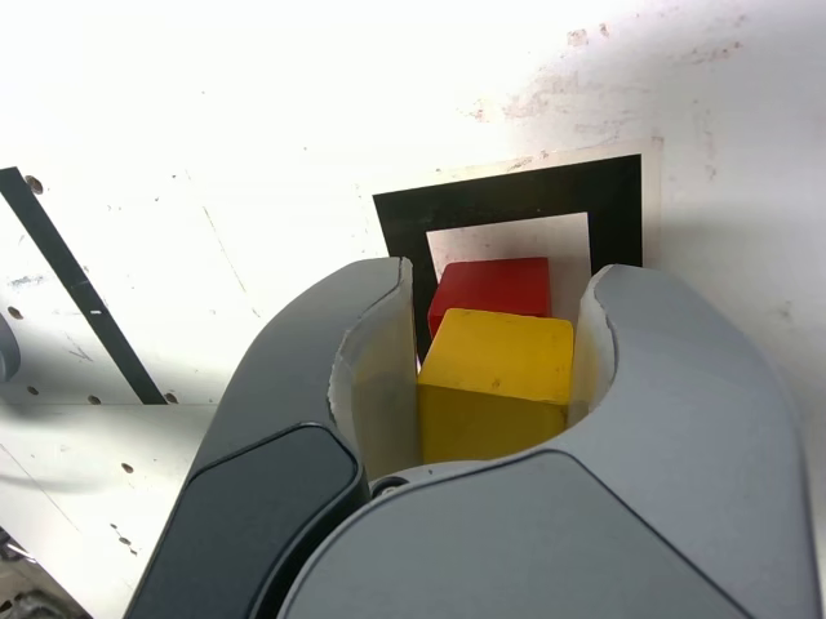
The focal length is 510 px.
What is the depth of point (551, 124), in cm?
16.9
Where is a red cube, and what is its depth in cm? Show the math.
Location: (491, 288)
Edges: (433, 301), (548, 281)
Span in pixels = √((548 - 433)² + (301 - 281)²) = 117 px
True span ≈ 4.2 cm
Distance = focal length × true span / span in pixels = 510 × 4.2 / 117 = 18.3 cm
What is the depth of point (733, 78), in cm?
14.9
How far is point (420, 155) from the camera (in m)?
0.185
